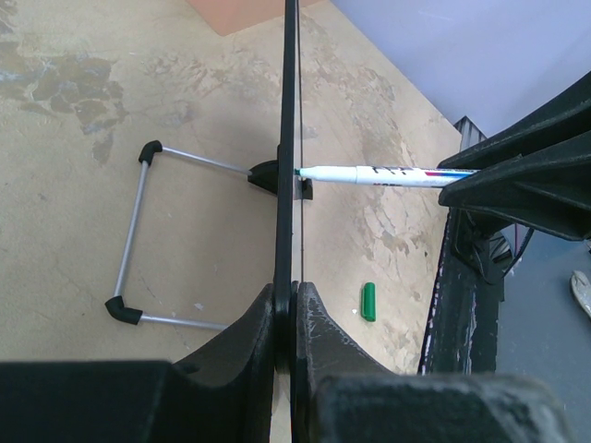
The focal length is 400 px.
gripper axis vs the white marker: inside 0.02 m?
No
